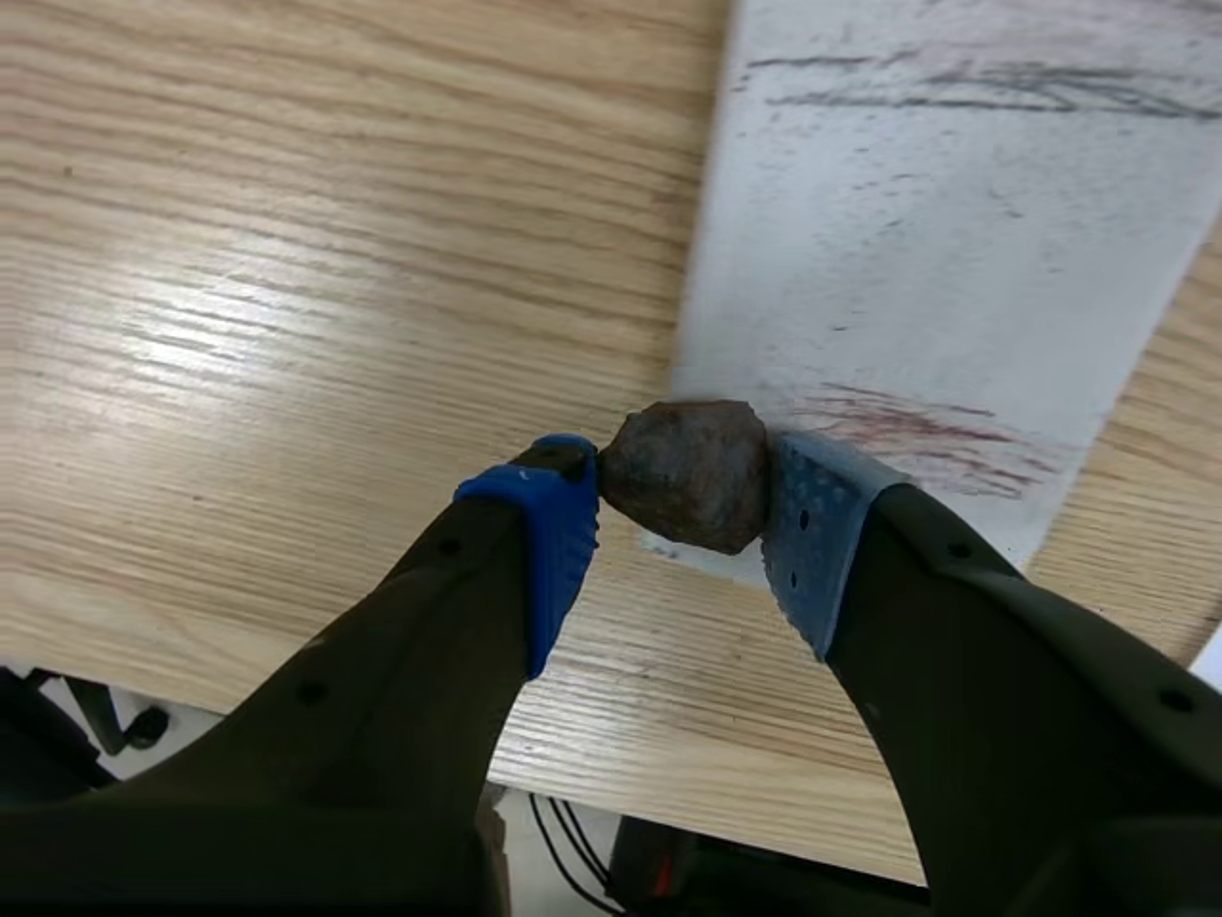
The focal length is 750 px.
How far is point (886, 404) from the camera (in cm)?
11.3
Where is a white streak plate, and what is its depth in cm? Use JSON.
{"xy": [917, 251], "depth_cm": 10.3}
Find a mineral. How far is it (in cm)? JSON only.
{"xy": [688, 472], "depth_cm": 13.3}
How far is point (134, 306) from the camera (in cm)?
13.7
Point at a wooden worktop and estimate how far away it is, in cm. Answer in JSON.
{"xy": [327, 287], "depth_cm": 12.9}
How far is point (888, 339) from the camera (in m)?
0.109
